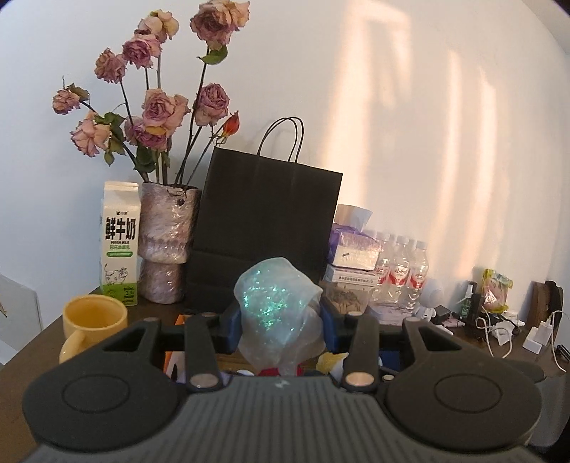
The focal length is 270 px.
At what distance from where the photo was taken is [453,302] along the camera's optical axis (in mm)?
726

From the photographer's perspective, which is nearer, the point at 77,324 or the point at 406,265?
the point at 77,324

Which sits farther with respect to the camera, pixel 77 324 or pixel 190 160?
pixel 190 160

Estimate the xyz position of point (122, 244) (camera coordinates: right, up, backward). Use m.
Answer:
(-0.292, -0.013, -0.422)

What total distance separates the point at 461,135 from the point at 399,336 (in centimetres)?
82.1

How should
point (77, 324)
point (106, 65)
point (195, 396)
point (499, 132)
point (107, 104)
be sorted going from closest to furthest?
point (195, 396) → point (77, 324) → point (106, 65) → point (107, 104) → point (499, 132)

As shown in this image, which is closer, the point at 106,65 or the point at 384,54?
the point at 106,65

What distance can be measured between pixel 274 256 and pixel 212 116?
27.9 cm

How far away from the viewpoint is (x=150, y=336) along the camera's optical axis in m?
0.078

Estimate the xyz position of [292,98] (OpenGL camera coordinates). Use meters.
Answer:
(0.022, 0.329, -0.568)

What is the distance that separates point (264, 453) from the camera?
0.036 meters

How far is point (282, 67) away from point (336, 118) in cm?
18.3

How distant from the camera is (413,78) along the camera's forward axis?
0.591m

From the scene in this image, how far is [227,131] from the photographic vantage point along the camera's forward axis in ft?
1.168

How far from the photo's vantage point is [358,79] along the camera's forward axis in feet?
1.891

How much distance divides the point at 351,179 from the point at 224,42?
16.89 inches

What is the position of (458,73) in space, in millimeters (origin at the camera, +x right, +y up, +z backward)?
(574, 538, -601)

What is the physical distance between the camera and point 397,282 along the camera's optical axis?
24.47 inches

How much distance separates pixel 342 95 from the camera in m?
0.580

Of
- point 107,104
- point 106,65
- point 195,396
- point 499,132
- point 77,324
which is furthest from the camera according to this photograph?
point 499,132

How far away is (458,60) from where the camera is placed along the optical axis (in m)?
0.593

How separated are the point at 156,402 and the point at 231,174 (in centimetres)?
46.9

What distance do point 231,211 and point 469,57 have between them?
37.81 inches
